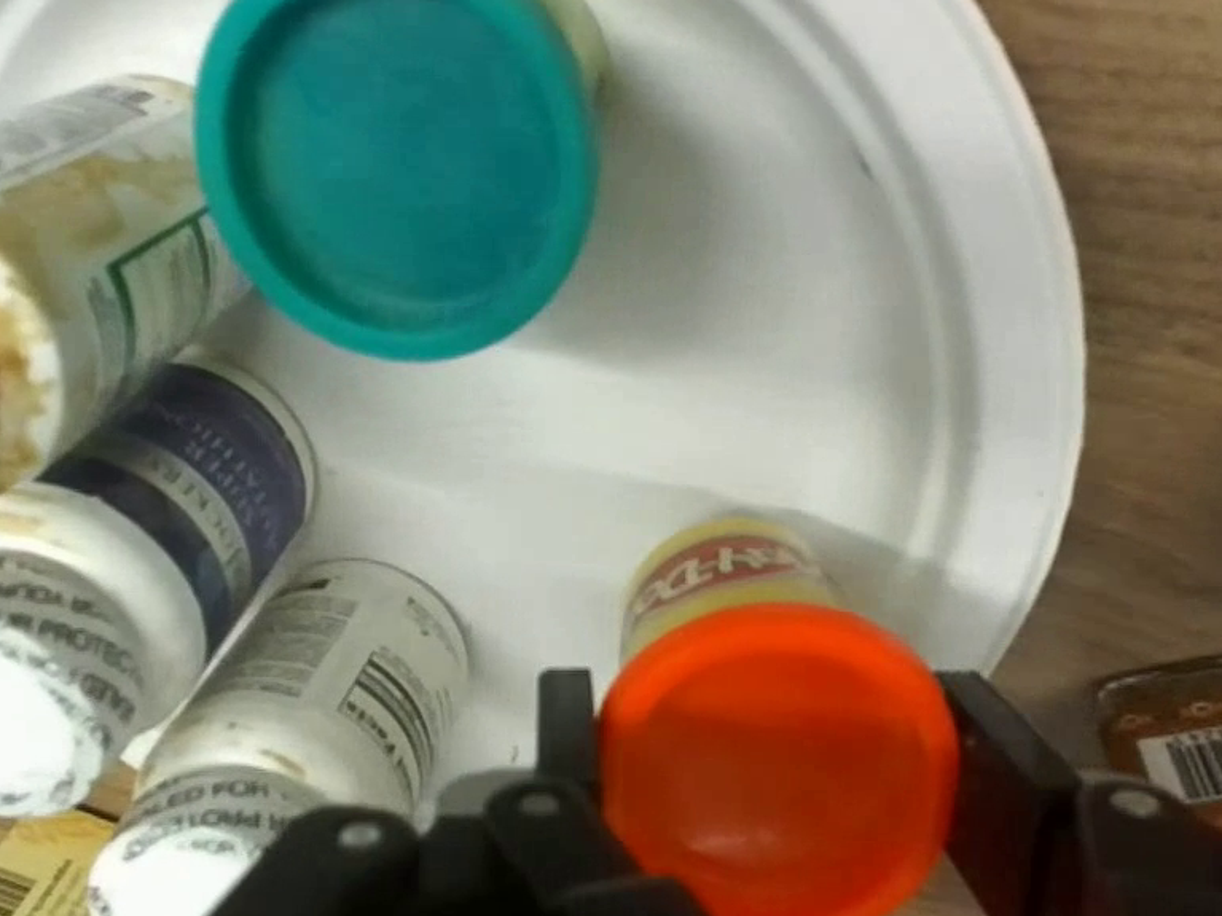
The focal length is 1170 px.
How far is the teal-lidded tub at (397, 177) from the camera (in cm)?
14.8
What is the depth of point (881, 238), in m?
0.182
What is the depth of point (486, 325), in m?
0.154
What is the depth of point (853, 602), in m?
0.218
